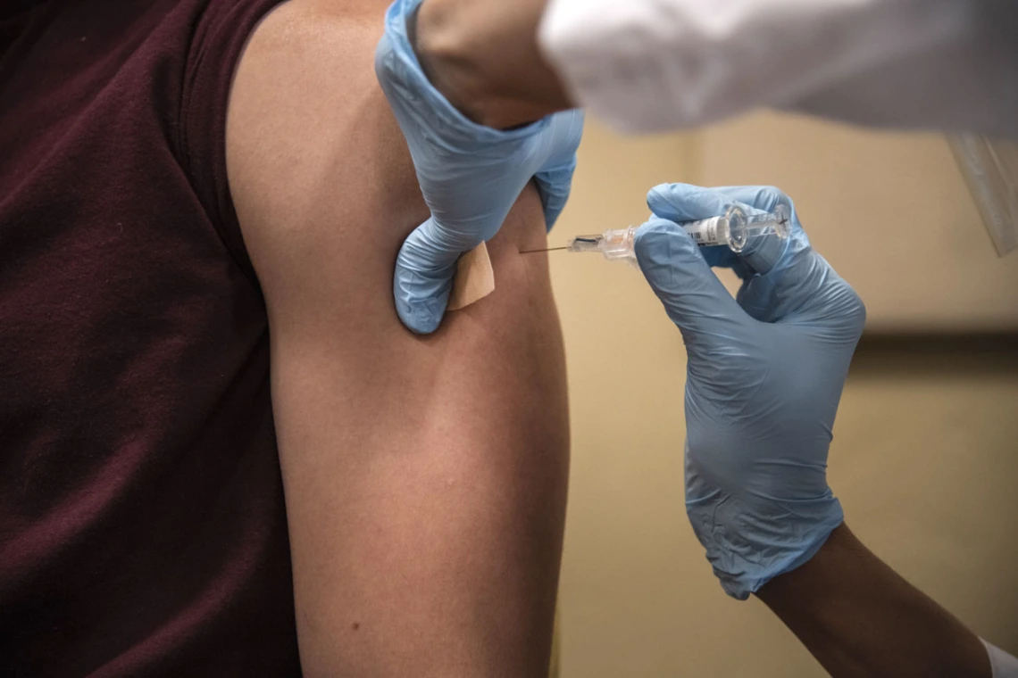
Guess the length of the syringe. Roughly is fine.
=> The real-world length of the syringe comes to approximately 11 cm.
